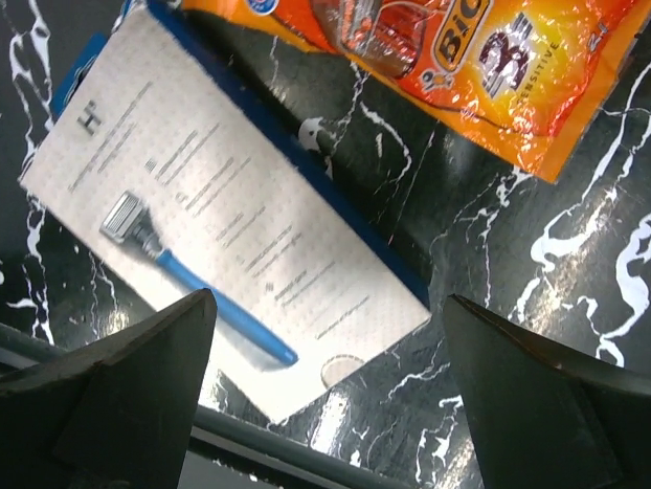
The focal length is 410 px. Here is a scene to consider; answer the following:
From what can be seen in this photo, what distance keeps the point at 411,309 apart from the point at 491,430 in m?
0.09

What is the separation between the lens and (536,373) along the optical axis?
0.08 metres

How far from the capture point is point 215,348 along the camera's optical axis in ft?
0.71

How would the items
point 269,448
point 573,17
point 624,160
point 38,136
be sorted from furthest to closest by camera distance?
point 269,448, point 38,136, point 624,160, point 573,17

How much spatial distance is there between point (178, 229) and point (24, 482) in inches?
5.61

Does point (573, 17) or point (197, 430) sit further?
point (197, 430)

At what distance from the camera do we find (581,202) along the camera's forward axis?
0.629 ft

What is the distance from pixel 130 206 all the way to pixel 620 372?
7.79 inches

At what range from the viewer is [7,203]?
0.838 ft

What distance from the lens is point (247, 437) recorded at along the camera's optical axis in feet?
0.93

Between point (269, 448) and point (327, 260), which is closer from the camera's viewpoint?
point (327, 260)

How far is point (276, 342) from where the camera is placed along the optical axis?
20.6 cm

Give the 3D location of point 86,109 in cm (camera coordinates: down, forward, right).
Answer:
(-6.2, 18.8, -10.9)

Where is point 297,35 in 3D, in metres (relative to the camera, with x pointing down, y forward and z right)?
(-0.088, 0.173, -0.012)

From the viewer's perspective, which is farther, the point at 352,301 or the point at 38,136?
the point at 38,136

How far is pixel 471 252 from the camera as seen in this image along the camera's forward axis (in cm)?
20.9

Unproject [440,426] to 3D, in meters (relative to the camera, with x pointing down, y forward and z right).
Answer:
(0.111, 0.245, 0.070)

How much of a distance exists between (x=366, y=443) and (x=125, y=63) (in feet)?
0.82

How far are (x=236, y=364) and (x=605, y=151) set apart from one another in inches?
8.14

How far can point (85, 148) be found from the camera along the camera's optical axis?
0.19 m

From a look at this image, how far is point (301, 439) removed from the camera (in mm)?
269

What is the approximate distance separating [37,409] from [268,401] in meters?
0.17

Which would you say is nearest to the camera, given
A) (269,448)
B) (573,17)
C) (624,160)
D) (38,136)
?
(573,17)
